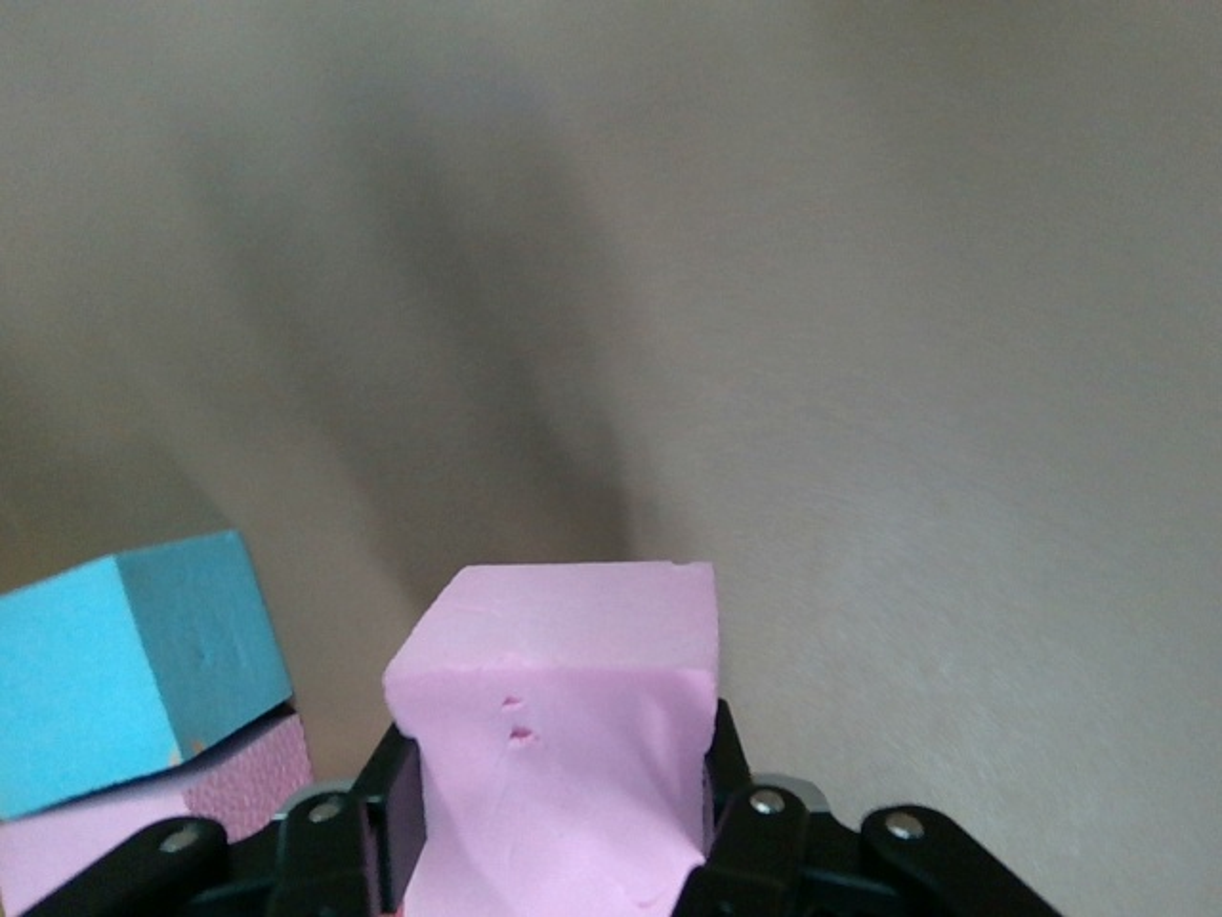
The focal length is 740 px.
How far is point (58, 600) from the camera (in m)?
0.204
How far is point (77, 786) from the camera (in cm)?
20.4
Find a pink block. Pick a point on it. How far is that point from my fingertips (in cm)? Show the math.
Where the fingertips would meet: pixel (566, 730), depth ~ 16.4 cm
Pink block: pixel (554, 688), depth ~ 13.1 cm
Ahead = object depth - fingertip depth = 13.1 - 16.4 = -3.3 cm
Right of the fingertips ~ 0.0 cm
Down from the fingertips ~ -2.0 cm
Total distance = sqrt(ahead**2 + right**2 + down**2) = sqrt((-3.3)**2 + 0.0**2 + (-2.0)**2) = 3.9 cm
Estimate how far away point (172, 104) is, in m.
0.257
